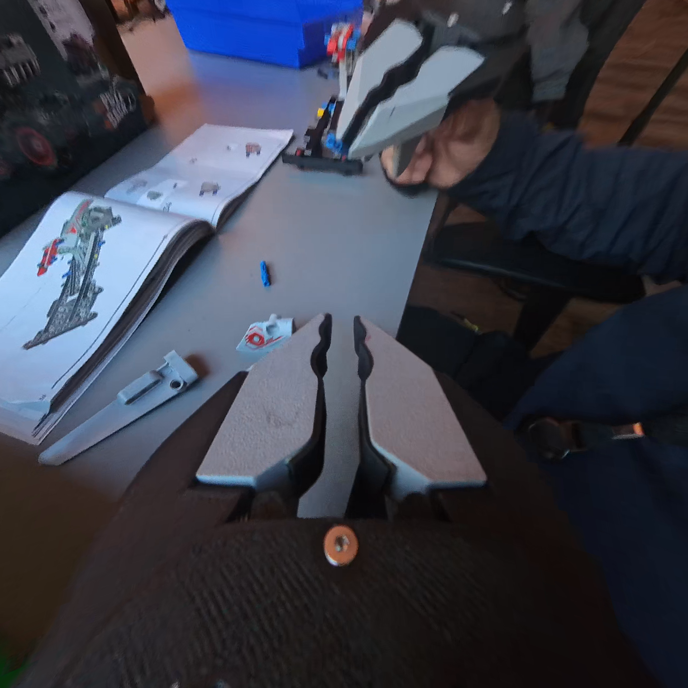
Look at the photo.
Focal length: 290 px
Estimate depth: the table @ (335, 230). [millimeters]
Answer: approx. 262 millimeters
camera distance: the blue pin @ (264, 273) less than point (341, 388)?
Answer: no
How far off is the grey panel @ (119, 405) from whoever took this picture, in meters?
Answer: approx. 0.170 meters
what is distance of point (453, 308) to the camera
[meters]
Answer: approx. 1.162 meters
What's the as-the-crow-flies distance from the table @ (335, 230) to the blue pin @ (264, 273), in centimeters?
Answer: approx. 8.0 centimeters
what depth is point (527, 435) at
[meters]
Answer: approx. 0.205 meters
